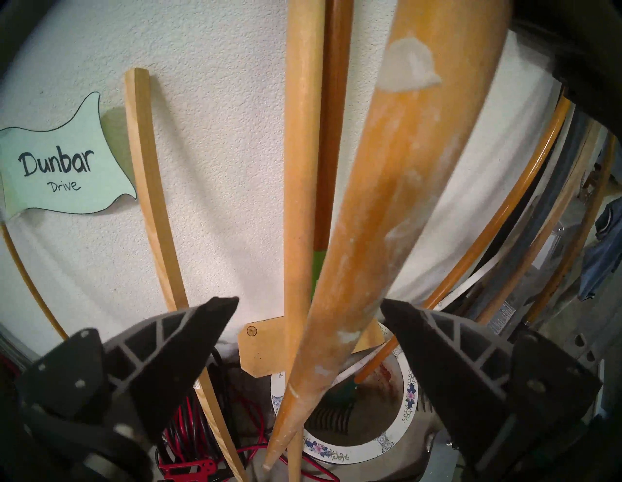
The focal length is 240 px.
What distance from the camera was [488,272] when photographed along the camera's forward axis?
0.56 meters

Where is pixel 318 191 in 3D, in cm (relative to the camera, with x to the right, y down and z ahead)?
(1.0, -5.7, 26.7)

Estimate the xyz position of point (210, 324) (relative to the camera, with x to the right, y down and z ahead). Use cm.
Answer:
(-4.1, 3.4, 9.4)

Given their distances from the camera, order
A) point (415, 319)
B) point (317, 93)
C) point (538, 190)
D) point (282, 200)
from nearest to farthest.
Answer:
point (415, 319) < point (317, 93) < point (282, 200) < point (538, 190)

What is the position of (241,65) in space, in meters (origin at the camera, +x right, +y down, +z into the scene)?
(-0.078, -0.199, 0.240)

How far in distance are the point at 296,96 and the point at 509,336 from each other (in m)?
0.97

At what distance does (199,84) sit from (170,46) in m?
0.05

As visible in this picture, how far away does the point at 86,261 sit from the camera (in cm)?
34.3

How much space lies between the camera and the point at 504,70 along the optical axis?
0.31m

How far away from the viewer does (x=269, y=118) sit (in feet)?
0.95

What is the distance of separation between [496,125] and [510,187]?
22.3cm

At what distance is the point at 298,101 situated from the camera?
155 mm

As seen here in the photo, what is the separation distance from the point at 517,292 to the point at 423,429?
0.56 metres

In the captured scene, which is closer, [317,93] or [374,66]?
[317,93]

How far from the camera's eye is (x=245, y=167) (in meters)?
0.33

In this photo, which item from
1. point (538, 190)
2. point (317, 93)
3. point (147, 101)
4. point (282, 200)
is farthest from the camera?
point (538, 190)

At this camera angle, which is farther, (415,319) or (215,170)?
(215,170)

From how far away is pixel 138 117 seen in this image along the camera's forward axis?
0.678ft

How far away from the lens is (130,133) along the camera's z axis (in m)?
0.21

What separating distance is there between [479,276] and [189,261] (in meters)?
0.66

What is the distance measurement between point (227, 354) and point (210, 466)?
37.1 centimetres

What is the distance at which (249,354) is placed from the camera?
56.5 centimetres
